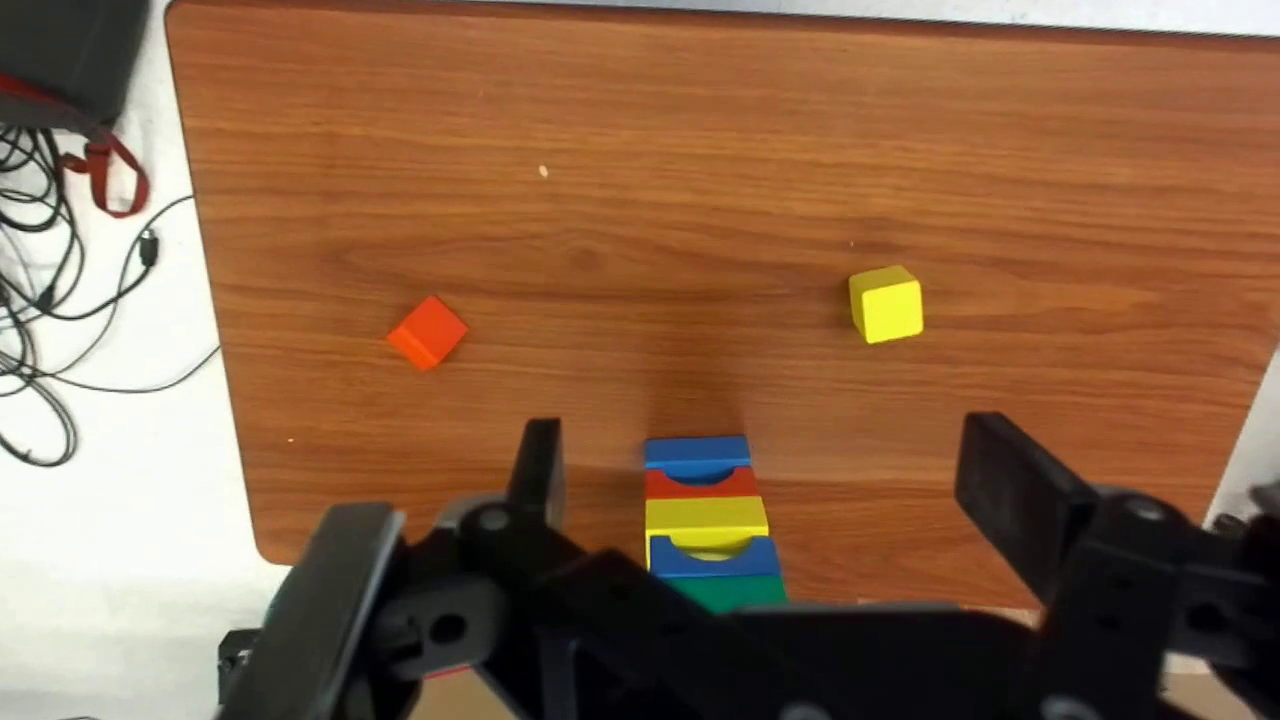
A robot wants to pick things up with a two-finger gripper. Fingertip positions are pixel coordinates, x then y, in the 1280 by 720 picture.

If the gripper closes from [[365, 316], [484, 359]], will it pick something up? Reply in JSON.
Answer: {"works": true}

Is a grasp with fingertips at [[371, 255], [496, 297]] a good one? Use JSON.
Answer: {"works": false, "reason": "misses"}

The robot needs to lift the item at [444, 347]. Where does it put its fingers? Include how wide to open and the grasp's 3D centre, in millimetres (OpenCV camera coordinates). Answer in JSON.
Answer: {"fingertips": [[391, 304], [459, 366]], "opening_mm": 51, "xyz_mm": [-122, -15, 416]}

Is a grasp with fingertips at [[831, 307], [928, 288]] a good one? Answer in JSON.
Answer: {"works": true}

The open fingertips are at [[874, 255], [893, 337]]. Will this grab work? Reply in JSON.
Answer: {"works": true}

